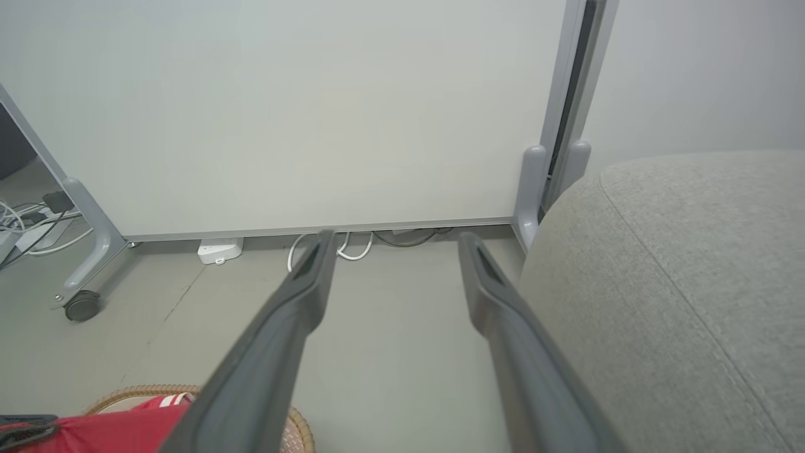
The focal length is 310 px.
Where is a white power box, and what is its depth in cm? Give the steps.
Location: (219, 250)
Opposite edges: (197, 252), (241, 250)
Size in pixels = √((241 − 197)² + (252 − 250)²) = 44 px
Real size ≈ 10.0 cm
Depth = focal length × real size ÷ size in pixels = 310 × 10.0 ÷ 44 = 70.5 cm
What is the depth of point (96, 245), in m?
0.680
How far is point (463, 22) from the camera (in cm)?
44.1
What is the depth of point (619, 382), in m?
0.198
